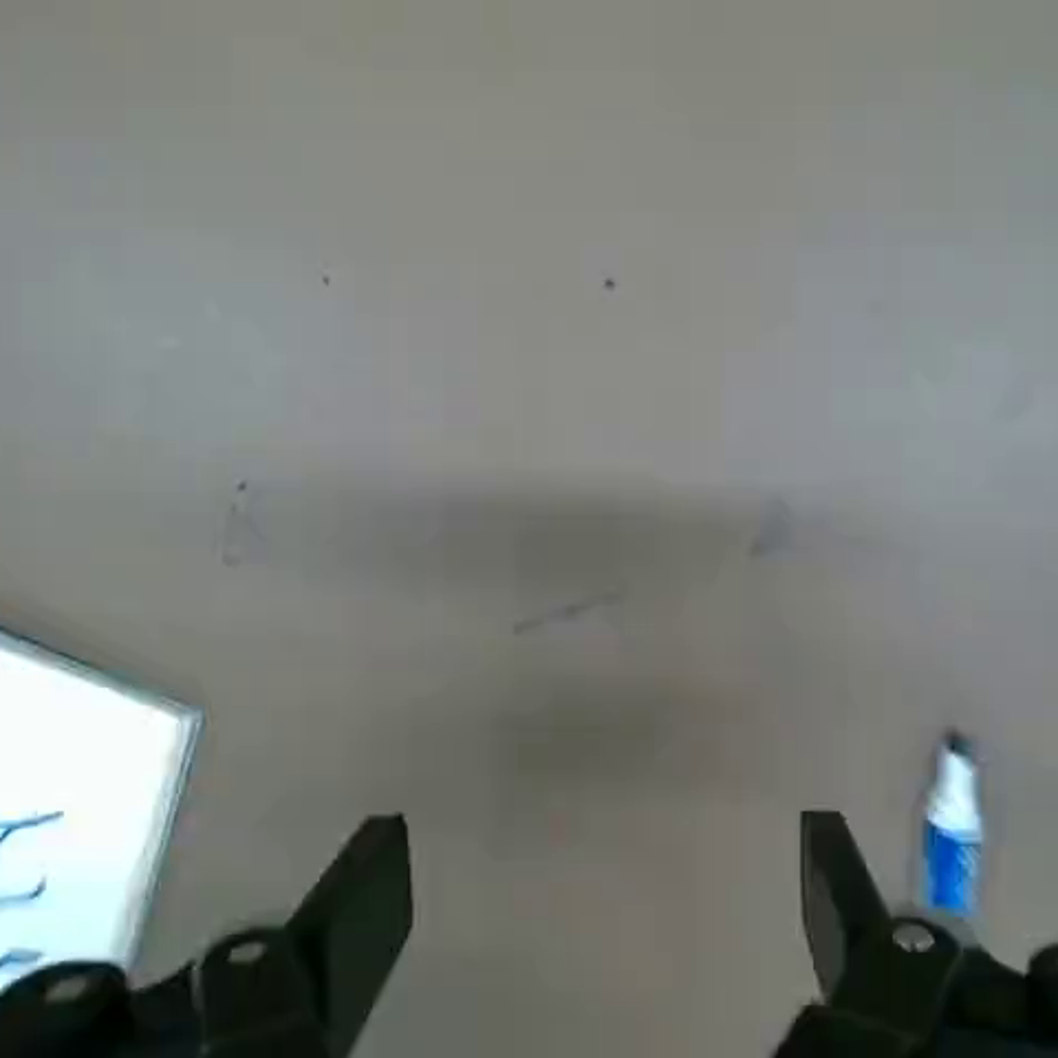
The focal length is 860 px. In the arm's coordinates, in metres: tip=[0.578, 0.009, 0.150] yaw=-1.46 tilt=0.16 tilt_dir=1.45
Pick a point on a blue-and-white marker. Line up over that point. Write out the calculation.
Blue-and-white marker: pixel (951, 816)
Going straight down, the gripper lands at: (700, 653)
Error right in the picture: about 0.087 m
Error up in the picture: about -0.056 m
Picture right, in the arm's axes = (cos(yaw), sin(yaw)) = (cos(-1.46), sin(-1.46)) = (0.111, -0.994)
Picture up, in the arm's axes = (-sin(yaw), cos(yaw)) = (0.994, 0.111)
Move = error right * picture right + error up * picture up = 0.087 * (0.111, -0.994) + (-0.056) * (0.994, 0.111) = (-0.046, -0.093) m
Goal = tip + move = (0.578, 0.009) + (-0.046, -0.093) = (0.532, -0.084) m
Length of the move = sqrt((-0.046)^2 + (-0.093)^2) = 0.104 m
Already lined up (within 0.02 m)? 0.104 >= 0.02, so no
